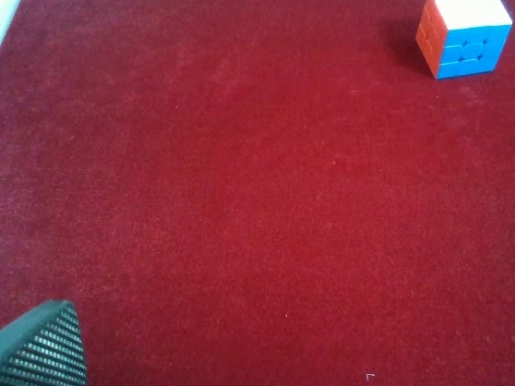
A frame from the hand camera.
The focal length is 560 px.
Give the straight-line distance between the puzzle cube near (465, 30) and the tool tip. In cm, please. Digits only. 39.9
